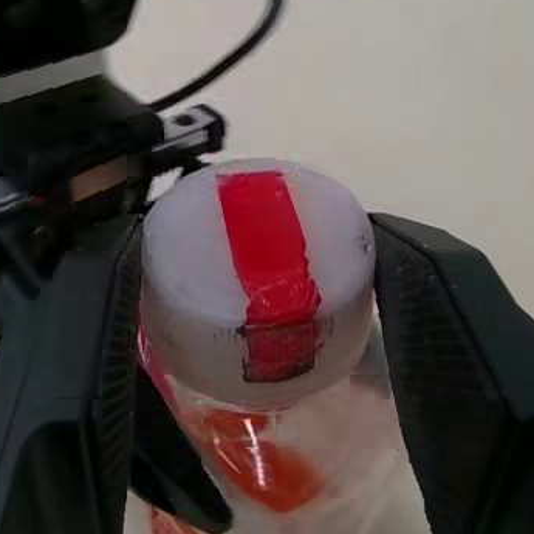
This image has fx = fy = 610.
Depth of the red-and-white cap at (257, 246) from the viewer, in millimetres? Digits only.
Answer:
92
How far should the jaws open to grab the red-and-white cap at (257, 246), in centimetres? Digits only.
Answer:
3.4
